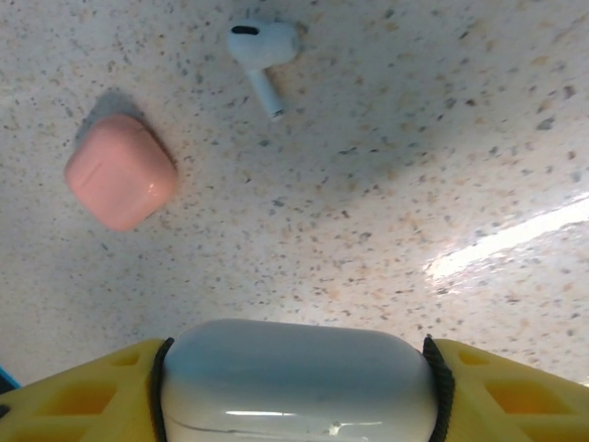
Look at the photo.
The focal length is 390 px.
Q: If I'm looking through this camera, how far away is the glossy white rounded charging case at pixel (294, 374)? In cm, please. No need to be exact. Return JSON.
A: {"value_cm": 7}
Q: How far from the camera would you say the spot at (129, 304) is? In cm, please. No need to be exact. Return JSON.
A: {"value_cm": 26}
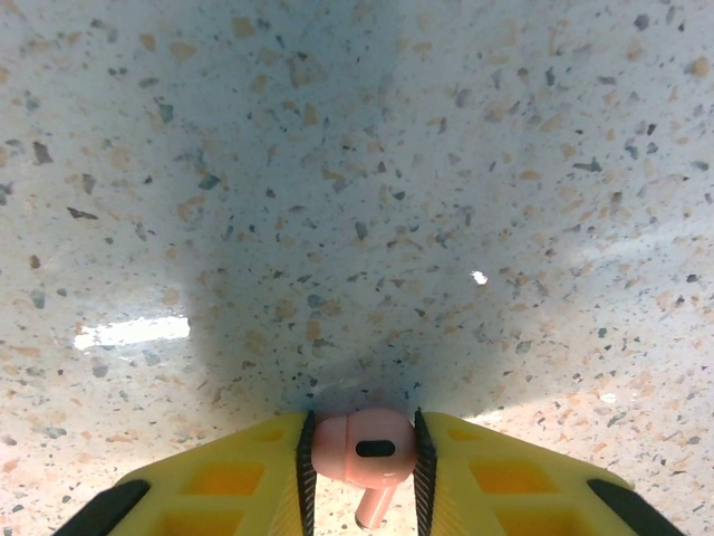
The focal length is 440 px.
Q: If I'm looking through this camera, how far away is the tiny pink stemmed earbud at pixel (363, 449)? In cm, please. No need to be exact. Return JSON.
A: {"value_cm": 8}
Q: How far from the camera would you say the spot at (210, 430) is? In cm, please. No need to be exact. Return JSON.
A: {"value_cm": 9}
